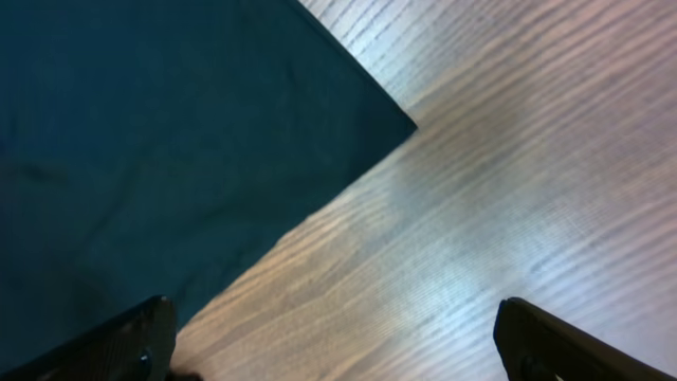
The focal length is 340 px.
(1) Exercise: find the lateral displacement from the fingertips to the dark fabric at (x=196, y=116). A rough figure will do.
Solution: left by 12cm
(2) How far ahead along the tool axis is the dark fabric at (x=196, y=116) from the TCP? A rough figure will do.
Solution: 23cm
